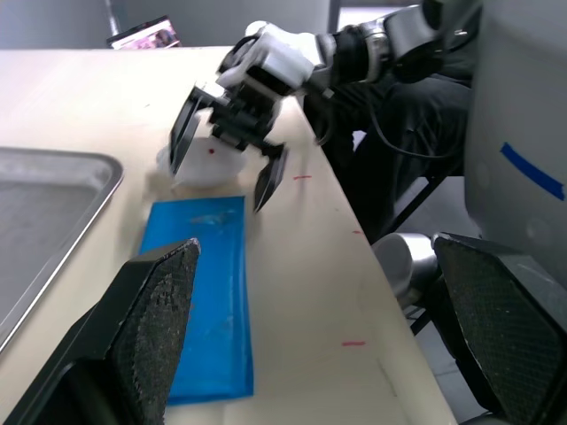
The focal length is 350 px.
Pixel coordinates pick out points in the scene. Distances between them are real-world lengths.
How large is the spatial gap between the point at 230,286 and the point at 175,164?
114 mm

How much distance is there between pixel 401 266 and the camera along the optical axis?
432 mm

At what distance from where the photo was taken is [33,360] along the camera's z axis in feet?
0.72

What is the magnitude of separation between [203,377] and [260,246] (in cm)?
12.3

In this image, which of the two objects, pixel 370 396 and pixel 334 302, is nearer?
pixel 370 396

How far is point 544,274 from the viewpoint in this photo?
6.9 centimetres

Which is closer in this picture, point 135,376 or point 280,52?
point 135,376

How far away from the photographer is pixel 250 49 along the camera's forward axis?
0.28m

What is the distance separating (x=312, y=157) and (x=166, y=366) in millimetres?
357

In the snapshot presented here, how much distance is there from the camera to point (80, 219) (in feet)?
1.02

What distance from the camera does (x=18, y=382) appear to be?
0.21 m

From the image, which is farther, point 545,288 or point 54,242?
point 54,242

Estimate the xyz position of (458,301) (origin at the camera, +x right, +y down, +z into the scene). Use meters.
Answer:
(0.044, 0.023, 0.089)

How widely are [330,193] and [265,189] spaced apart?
0.08 meters

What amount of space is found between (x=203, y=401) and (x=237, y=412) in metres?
0.02

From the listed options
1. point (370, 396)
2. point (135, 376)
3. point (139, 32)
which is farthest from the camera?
point (139, 32)

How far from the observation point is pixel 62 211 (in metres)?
0.33

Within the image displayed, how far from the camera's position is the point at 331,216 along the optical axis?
33.3cm

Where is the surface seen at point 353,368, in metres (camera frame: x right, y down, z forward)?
(0.044, 0.101, 0.224)

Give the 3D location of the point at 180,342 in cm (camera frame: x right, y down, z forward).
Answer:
(-2.5, 3.1, 8.4)

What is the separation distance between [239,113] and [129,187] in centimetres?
14.7

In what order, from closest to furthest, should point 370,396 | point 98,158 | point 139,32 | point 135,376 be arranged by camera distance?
1. point 135,376
2. point 370,396
3. point 98,158
4. point 139,32

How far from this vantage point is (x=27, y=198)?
1.135ft
